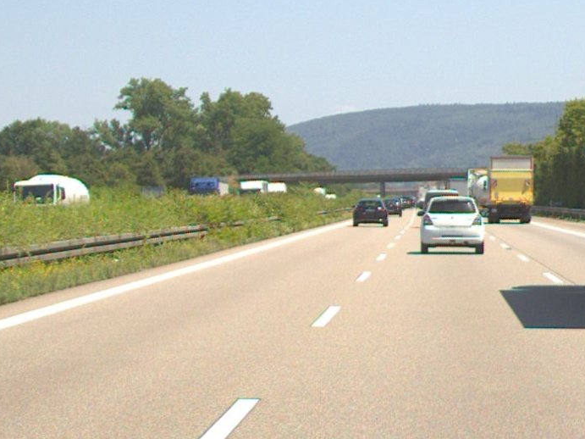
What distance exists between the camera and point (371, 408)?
806 inches

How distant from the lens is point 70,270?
4453 centimetres

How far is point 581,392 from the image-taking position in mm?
21976

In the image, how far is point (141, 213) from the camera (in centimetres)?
5910

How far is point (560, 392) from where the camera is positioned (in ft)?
72.1

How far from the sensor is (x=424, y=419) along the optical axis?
64.1ft

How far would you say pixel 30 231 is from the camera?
43.4 m
